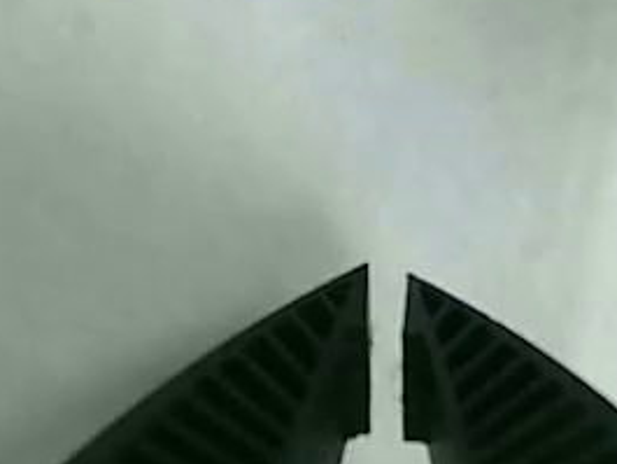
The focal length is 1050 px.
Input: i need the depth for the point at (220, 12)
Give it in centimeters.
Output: 12.9
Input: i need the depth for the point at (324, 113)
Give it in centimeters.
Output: 12.9
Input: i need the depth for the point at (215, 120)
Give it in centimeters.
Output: 12.7
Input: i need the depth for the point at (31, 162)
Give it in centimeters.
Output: 12.7
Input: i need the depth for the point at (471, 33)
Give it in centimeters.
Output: 13.1
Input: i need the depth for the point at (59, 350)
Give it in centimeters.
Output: 12.7
